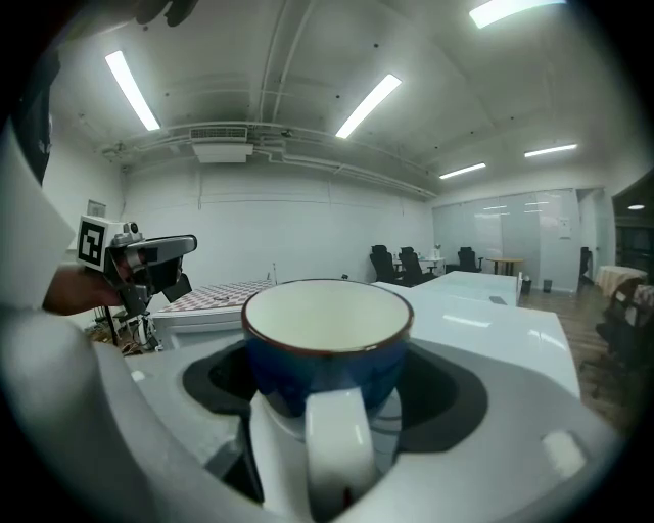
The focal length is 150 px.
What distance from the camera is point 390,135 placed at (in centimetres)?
304.7

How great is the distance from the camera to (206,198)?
2.436 metres

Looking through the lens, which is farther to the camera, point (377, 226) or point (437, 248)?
point (377, 226)

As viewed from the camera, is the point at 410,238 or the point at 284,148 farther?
the point at 410,238

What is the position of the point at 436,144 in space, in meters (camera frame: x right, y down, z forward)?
(2.989, -3.150, 3.104)

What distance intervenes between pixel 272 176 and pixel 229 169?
90.9 cm

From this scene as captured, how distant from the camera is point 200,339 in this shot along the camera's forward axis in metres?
0.274

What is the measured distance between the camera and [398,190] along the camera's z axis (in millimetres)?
4469

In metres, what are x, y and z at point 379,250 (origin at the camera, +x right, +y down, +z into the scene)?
(1.165, -0.190, 3.355)

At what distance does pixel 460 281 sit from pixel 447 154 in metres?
4.507

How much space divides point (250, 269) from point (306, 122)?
3233mm

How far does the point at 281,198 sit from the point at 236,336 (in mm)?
3187

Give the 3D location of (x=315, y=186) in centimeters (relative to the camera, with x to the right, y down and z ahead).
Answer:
(-28.7, -167.0, 332.6)

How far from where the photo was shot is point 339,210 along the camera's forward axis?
361.1 centimetres

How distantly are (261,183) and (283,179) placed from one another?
487 mm

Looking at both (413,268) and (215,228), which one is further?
(413,268)

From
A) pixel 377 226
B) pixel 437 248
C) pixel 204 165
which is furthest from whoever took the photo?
pixel 377 226

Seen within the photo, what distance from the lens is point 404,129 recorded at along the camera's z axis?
2748mm

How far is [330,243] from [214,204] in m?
2.602

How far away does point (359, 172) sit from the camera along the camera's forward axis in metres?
3.275

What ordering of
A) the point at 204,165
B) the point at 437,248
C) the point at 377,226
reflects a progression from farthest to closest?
the point at 377,226 > the point at 437,248 > the point at 204,165

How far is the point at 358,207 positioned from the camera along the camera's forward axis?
383.1cm

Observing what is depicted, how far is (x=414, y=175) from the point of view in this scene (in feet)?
15.140
